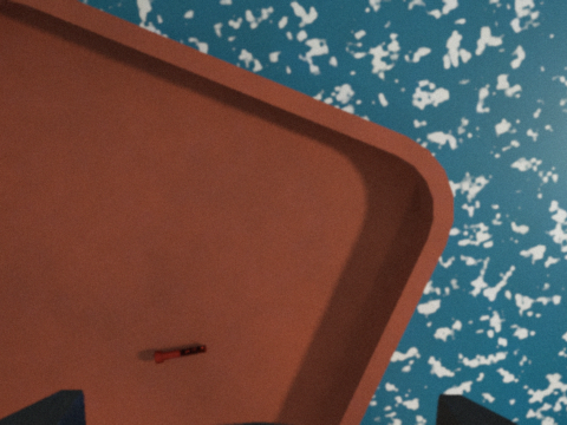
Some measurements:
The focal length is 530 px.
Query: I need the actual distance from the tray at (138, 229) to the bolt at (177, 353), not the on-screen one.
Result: 47 mm
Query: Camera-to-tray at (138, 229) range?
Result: 183 mm
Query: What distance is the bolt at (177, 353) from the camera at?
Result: 190 mm
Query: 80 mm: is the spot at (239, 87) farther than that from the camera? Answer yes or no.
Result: yes
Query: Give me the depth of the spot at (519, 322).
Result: 205 mm
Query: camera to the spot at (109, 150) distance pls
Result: 177 mm
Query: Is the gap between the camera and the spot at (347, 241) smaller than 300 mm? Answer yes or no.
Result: yes
